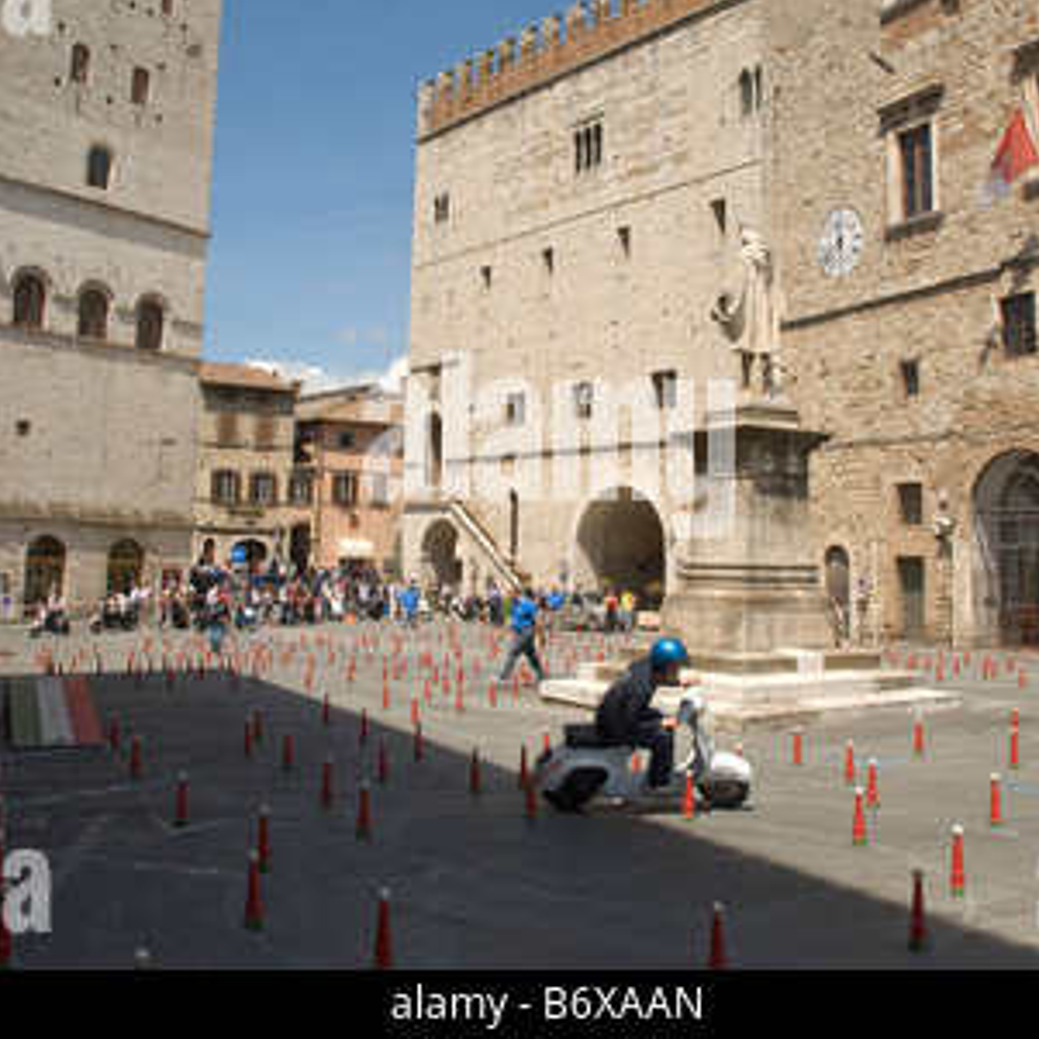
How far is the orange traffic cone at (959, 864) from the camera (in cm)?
606.6
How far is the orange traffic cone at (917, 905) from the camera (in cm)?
512.1
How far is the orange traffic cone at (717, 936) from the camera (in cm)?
456.2
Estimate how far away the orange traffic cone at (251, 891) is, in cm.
539.8
